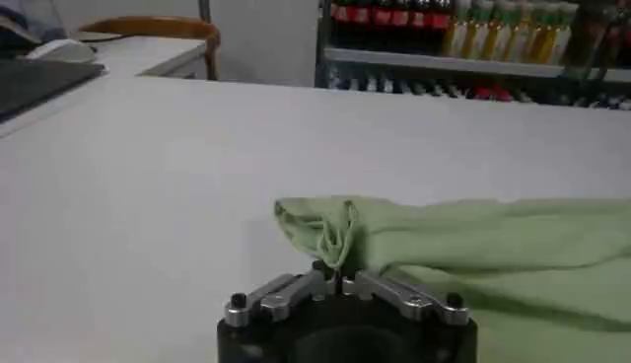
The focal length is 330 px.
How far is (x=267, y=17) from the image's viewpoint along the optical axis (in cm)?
169.4

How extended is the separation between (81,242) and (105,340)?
9.4 cm

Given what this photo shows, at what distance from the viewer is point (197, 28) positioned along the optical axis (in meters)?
1.454

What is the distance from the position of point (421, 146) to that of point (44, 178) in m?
0.404

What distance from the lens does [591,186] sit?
0.349m

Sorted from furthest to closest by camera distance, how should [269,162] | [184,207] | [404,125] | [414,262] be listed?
1. [404,125]
2. [269,162]
3. [184,207]
4. [414,262]

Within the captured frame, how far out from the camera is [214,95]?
20.41 inches

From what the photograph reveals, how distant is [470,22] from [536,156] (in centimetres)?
99.1

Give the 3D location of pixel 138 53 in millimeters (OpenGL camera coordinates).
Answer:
(-411, 305, -746)

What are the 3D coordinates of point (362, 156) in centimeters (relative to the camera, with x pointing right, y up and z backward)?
(5.3, 3.4, -37.7)

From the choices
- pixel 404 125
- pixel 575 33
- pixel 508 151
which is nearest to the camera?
pixel 508 151

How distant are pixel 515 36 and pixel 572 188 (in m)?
1.089

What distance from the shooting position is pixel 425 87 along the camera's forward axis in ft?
4.621

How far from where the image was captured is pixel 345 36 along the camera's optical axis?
1225 millimetres

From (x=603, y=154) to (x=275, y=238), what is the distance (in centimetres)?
44.6

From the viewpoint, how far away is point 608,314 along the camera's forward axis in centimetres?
20.7

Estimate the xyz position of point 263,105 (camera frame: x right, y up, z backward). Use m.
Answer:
(-0.080, 0.122, -0.495)

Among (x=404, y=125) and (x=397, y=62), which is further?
(x=397, y=62)

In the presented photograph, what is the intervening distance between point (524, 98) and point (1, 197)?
162.0 cm

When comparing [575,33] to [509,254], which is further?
[575,33]

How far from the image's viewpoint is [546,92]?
131.7 centimetres

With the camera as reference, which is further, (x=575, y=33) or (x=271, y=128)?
(x=575, y=33)

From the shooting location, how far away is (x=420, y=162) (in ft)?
1.226
